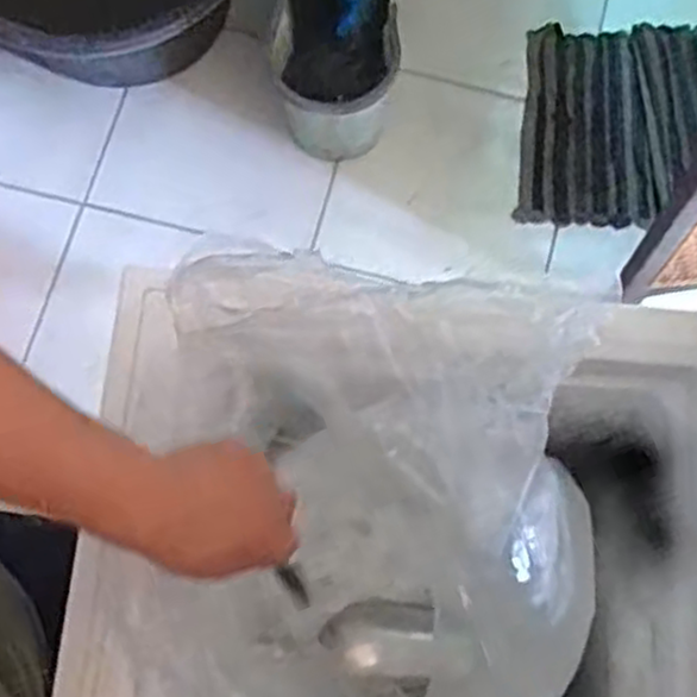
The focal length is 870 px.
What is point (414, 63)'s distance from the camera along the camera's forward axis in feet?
5.209

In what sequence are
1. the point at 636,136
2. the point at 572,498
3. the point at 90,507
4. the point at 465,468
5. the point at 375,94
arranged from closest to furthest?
the point at 90,507 < the point at 465,468 < the point at 572,498 < the point at 375,94 < the point at 636,136

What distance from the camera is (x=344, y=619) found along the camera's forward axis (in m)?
0.687

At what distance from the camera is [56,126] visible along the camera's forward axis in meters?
1.607

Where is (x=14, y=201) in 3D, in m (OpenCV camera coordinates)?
(-0.579, -0.254, 1.576)

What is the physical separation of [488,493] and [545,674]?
19.2 centimetres

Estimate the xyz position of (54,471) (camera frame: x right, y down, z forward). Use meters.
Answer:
(-0.145, 0.061, 0.438)

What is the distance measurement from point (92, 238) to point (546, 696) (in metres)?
1.184

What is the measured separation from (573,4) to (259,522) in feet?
4.542

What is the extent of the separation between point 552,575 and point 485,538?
0.235 ft

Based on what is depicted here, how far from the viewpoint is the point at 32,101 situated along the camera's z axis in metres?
1.623

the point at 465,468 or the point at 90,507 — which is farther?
the point at 465,468

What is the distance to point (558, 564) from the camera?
0.557 m

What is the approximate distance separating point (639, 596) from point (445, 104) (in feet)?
3.682

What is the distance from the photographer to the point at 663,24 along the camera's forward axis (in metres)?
1.562

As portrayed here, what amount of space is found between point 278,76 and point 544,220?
0.502 m

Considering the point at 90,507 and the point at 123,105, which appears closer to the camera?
the point at 90,507

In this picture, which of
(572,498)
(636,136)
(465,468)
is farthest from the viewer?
(636,136)

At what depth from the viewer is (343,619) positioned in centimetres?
68.8

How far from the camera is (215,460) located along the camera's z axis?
50.9 cm

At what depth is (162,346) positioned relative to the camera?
62.0 cm

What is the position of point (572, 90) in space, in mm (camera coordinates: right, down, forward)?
(405, -462, 1565)

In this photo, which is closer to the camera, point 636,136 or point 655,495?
point 655,495
